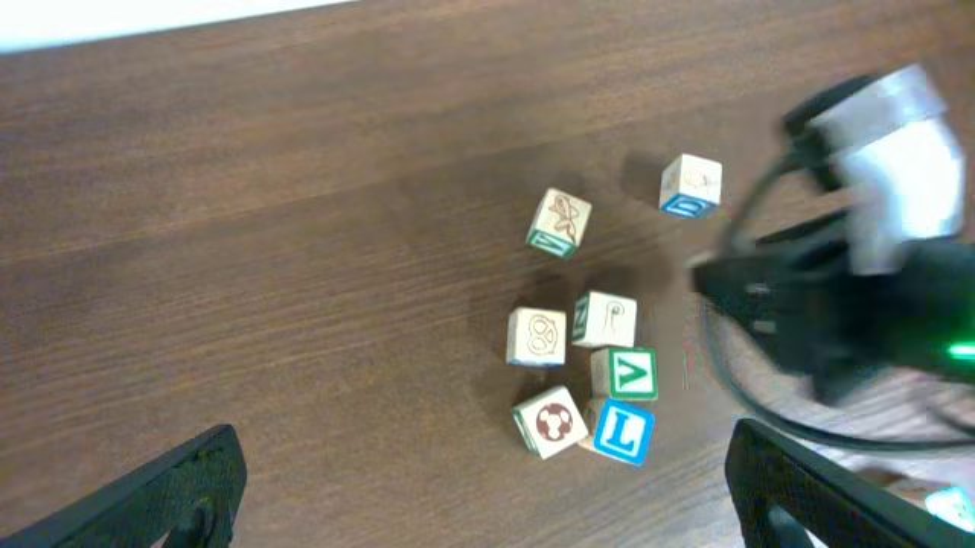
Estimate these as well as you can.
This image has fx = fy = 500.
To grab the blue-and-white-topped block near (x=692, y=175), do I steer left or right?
right

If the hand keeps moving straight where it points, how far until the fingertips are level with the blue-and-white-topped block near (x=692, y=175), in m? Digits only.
0.259

